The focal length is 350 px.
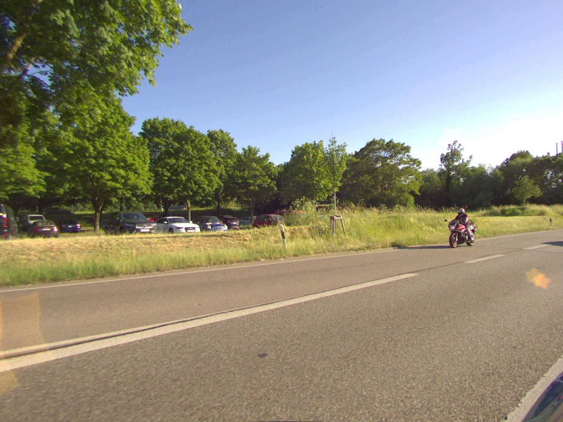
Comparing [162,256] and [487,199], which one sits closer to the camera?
[162,256]

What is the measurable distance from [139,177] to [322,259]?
2636cm

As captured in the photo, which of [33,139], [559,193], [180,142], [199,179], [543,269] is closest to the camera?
[543,269]

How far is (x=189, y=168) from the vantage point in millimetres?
38874

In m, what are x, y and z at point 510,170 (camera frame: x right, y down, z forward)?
(50.74, -8.56, 76.68)

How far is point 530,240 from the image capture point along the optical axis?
1759 cm

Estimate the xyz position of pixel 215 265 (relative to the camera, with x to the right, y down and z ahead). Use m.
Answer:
(-1.90, 1.51, 10.13)

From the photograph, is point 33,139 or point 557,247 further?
point 557,247

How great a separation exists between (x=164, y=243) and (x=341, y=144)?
337 inches

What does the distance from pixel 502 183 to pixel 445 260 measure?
77.3m

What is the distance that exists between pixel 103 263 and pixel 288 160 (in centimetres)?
4783

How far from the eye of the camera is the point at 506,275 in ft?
26.6

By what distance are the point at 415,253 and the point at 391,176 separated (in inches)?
2350

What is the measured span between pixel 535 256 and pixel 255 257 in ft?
30.0

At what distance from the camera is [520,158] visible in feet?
254

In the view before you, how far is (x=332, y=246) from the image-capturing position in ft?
43.0

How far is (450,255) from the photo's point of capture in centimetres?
1161

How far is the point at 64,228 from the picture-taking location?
108 ft

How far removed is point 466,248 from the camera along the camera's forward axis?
45.9ft

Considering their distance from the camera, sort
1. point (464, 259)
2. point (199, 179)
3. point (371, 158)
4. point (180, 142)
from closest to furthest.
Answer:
point (464, 259) < point (199, 179) < point (180, 142) < point (371, 158)

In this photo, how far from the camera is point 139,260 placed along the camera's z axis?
9.48 metres

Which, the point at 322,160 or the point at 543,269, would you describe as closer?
the point at 543,269

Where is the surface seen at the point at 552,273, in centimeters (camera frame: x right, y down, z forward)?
(651, 143, 832)
